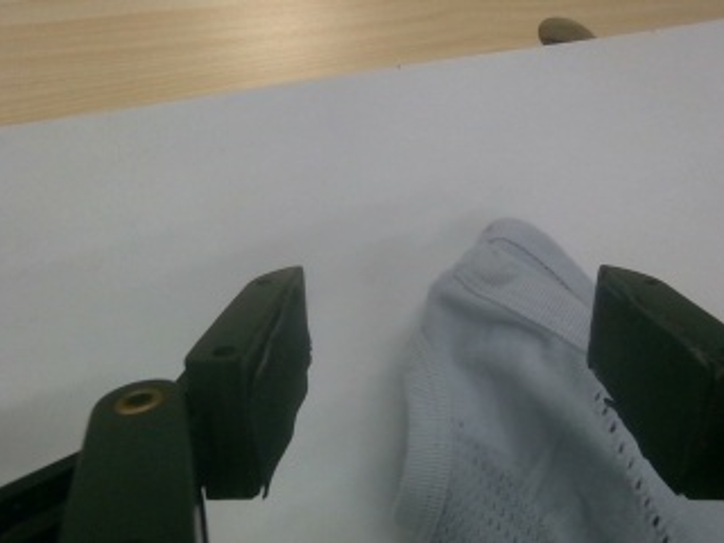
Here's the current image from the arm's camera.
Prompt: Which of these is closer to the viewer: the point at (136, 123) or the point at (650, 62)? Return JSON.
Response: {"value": "point at (136, 123)"}

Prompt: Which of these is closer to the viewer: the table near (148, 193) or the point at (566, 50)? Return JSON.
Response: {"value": "table near (148, 193)"}

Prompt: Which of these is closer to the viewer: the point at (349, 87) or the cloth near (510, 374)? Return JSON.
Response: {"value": "cloth near (510, 374)"}

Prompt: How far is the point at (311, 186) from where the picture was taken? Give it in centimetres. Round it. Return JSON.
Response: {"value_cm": 22}

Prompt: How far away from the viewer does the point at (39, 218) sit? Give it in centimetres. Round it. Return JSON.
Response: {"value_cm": 19}

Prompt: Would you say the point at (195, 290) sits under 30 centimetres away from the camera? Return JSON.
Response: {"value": true}

